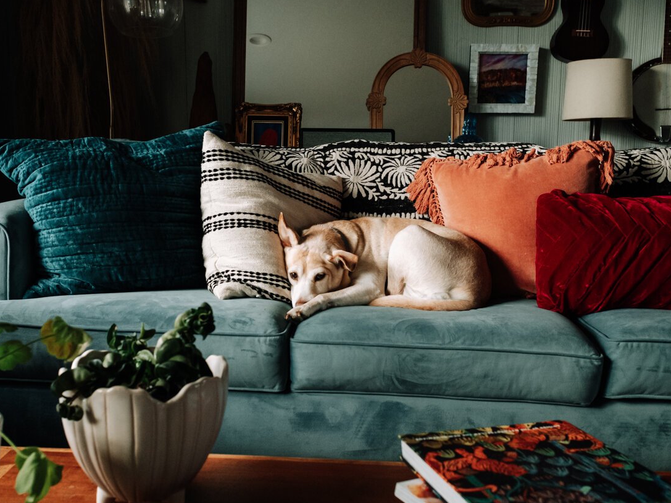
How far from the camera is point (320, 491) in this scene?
0.88 m

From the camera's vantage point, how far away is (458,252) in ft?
6.22

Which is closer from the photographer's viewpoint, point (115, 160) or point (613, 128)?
point (115, 160)

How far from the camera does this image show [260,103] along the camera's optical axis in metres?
3.83

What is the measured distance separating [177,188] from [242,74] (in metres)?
2.04

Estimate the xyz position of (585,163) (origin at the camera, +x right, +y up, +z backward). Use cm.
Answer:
(77, 27, -204)

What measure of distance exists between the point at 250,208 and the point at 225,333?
0.49 m

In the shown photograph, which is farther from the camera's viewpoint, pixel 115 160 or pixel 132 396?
pixel 115 160

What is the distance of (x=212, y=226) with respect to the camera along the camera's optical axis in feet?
6.35

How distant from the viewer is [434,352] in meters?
1.56

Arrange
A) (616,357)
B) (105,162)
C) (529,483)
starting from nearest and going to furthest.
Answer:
(529,483) → (616,357) → (105,162)

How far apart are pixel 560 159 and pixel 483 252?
40 cm

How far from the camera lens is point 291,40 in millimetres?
3836

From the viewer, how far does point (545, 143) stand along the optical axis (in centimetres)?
404

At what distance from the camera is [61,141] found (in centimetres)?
197

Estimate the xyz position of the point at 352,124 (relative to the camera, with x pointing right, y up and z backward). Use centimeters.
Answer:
(10, 75, -385)

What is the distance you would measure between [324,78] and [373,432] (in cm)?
270

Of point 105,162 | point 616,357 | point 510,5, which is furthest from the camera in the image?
point 510,5

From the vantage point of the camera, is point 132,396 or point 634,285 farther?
point 634,285

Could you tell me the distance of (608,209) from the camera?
1.83m

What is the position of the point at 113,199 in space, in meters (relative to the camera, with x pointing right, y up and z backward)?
(-0.65, 0.15, -1.87)

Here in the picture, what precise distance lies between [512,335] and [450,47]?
2754mm

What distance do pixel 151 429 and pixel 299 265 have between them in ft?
3.74
